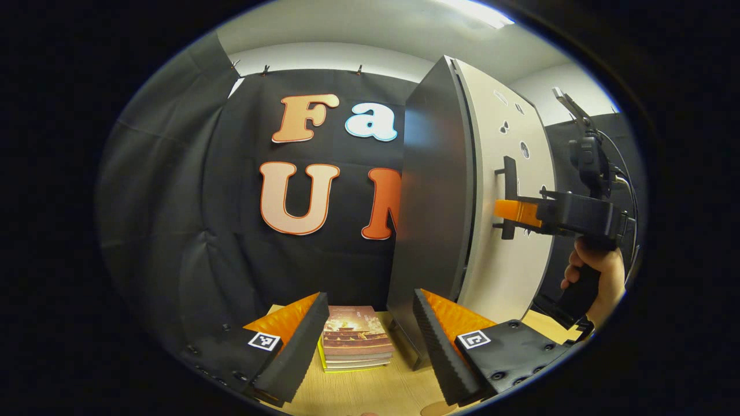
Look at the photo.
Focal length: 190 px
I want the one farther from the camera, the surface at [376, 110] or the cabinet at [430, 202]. The surface at [376, 110].
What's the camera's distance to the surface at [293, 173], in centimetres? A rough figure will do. 66 centimetres.
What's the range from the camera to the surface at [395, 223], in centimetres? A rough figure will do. 72 centimetres.
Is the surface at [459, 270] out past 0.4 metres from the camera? No.
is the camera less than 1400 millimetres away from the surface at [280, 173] Yes.
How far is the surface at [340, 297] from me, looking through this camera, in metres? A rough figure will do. 0.68 metres.
